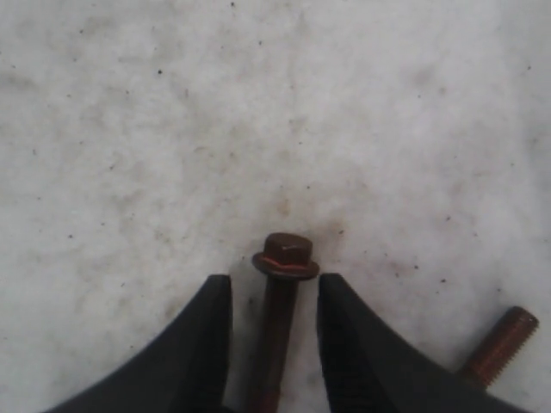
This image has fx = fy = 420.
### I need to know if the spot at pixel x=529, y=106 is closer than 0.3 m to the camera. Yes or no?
yes

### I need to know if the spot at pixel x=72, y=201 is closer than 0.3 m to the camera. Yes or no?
yes

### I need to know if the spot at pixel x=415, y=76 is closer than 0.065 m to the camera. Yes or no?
no

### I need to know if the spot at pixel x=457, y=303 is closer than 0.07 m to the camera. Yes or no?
no

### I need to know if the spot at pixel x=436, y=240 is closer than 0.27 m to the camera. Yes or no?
yes

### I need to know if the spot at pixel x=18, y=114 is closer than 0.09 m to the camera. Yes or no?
no

